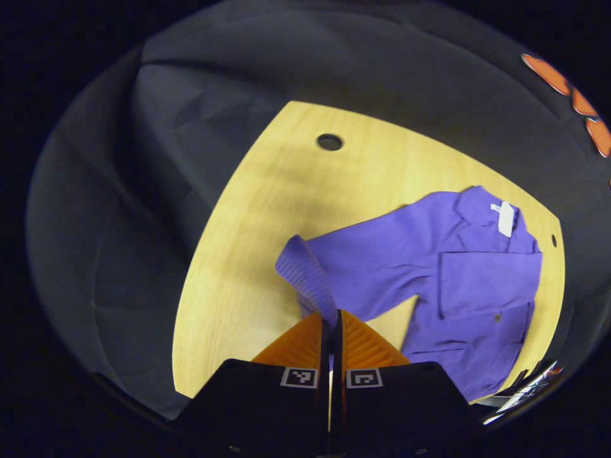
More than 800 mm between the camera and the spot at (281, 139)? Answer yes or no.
No.
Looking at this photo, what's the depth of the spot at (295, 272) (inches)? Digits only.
5.7
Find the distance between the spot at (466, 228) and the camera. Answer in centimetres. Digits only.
31.7
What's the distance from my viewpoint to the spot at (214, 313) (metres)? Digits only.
0.252
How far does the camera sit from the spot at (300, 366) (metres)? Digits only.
0.068
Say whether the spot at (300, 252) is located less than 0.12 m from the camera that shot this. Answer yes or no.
No.
